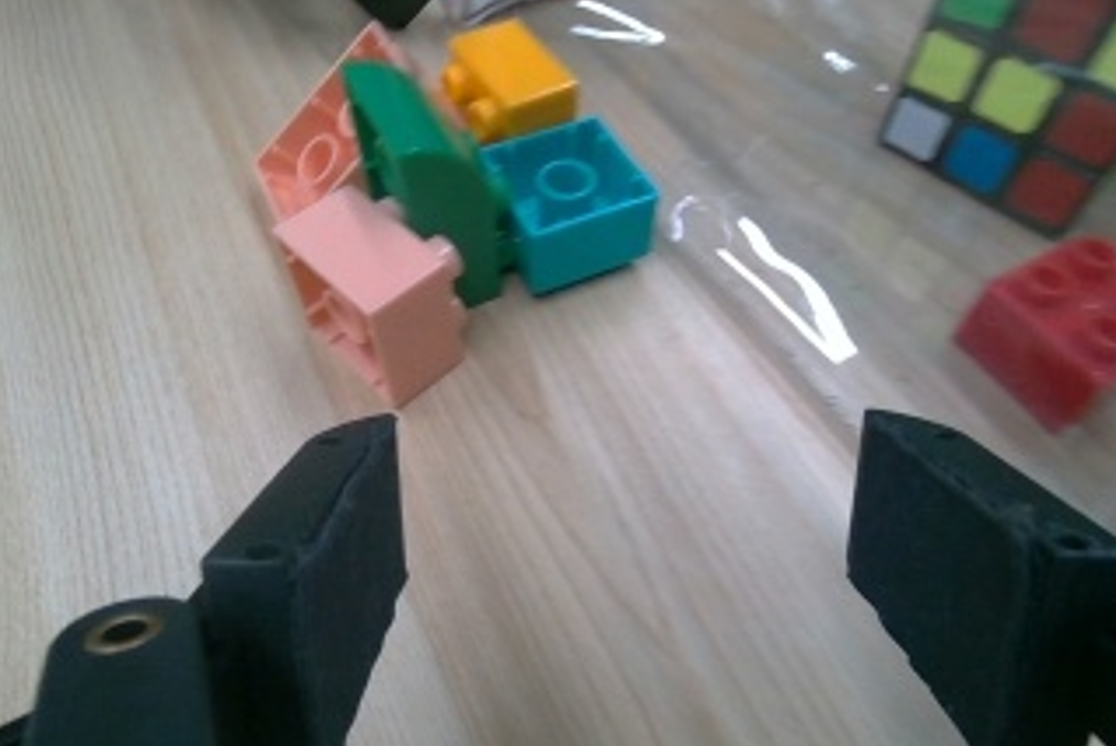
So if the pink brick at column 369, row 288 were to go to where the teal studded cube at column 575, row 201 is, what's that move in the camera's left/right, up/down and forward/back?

3.8cm right / 2.5cm up / 3.0cm forward

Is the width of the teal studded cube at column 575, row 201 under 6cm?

Yep

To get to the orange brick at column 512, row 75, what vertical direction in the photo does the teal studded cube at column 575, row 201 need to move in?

Up

